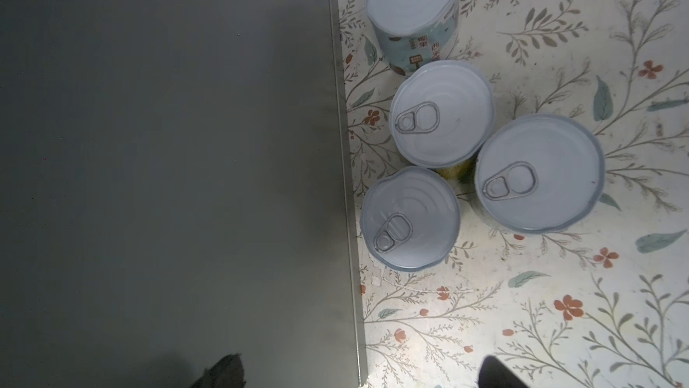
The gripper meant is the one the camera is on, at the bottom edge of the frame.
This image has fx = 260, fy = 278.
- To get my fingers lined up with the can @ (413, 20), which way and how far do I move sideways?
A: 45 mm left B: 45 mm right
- B
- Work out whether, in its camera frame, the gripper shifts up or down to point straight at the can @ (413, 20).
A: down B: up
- B
